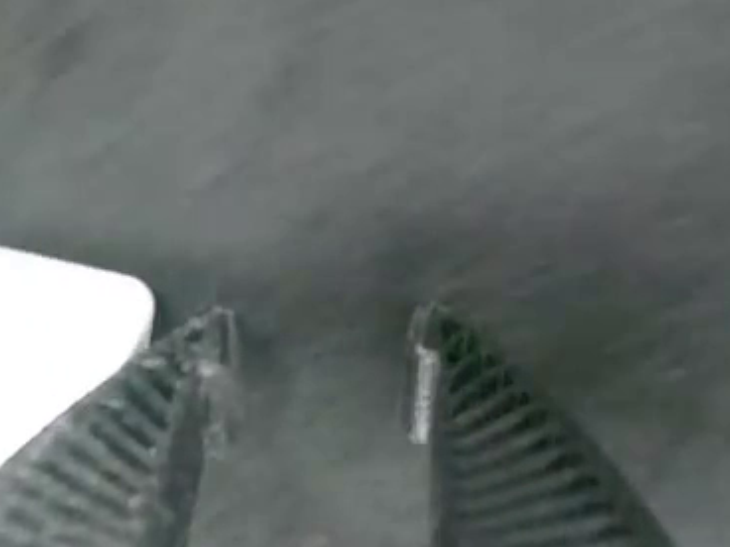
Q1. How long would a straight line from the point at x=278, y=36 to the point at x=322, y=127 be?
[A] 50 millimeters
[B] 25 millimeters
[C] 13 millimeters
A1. C

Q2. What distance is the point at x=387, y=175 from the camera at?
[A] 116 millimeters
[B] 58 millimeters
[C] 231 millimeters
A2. A

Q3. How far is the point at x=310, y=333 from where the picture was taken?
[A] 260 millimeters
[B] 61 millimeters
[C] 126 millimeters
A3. C

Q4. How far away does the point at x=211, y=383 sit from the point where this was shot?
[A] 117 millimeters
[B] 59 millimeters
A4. A

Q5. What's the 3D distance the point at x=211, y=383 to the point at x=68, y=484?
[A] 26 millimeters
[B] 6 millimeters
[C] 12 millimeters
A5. A

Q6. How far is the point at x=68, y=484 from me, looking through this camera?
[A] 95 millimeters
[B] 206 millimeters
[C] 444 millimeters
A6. A

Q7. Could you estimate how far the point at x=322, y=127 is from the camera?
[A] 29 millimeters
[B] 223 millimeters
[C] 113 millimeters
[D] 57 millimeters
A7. C

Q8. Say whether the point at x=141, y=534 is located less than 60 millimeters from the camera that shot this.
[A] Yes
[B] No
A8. B

